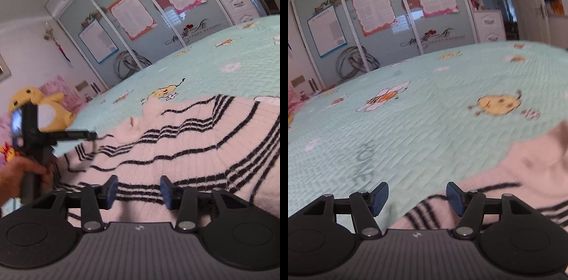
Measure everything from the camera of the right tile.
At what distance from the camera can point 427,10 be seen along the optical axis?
4.504 feet

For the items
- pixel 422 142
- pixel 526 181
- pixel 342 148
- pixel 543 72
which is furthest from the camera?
pixel 543 72

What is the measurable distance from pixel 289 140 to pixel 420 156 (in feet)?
1.991

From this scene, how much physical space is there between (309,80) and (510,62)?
1830 mm

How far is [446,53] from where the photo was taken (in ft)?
2.637

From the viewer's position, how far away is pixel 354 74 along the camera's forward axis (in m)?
1.741

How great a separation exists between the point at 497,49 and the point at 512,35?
2494 mm

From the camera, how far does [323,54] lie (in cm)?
148.2

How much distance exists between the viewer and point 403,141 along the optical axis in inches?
10.70

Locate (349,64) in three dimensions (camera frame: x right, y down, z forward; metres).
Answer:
(-0.941, -0.942, 1.651)

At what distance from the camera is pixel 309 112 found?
2.295 feet

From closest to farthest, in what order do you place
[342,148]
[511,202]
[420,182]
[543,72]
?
[511,202]
[420,182]
[342,148]
[543,72]

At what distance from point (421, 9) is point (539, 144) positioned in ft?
6.210

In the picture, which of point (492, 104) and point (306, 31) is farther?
point (306, 31)

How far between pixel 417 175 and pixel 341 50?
201.8 centimetres

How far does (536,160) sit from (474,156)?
8.3cm

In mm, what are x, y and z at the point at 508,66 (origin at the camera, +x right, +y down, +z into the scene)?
(282, -257, 466)

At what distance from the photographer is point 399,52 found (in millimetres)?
1673

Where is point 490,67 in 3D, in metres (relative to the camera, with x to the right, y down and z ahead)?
(0.216, -0.245, 0.476)

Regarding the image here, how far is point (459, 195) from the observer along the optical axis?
0.105 m

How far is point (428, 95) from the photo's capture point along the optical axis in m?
0.396

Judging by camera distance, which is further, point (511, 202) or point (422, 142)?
point (422, 142)

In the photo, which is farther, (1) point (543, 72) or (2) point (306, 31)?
(2) point (306, 31)
